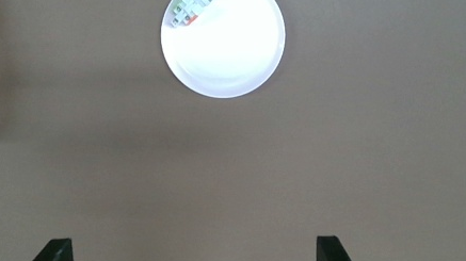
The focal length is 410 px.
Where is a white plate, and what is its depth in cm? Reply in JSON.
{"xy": [223, 55], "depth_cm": 63.2}
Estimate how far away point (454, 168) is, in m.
0.657
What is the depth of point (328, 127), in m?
0.650
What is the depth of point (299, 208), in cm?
67.5
